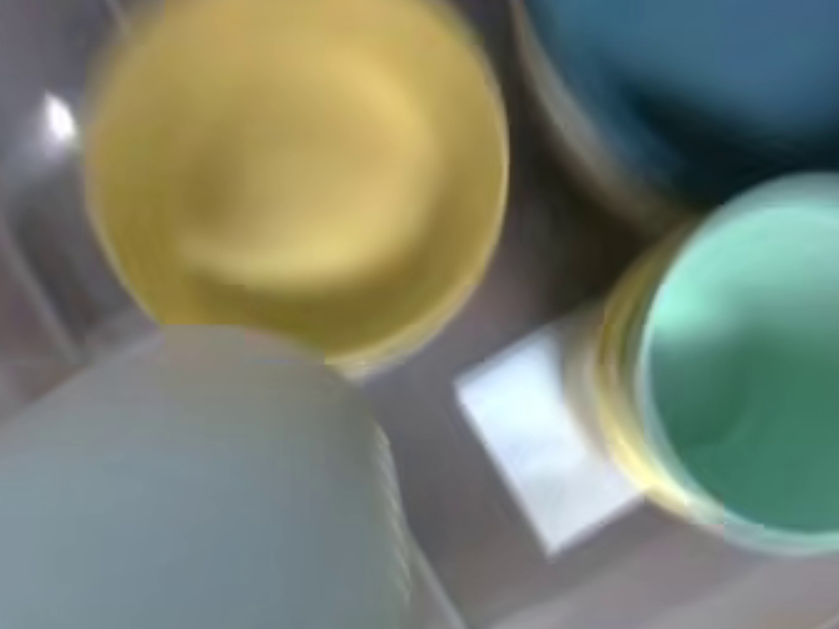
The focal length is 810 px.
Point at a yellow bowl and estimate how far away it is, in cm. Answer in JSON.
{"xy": [293, 168], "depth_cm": 27.6}
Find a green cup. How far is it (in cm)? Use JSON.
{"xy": [805, 363], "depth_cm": 24.2}
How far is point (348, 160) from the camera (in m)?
0.28
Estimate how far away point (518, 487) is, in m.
0.30
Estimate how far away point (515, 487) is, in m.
0.30
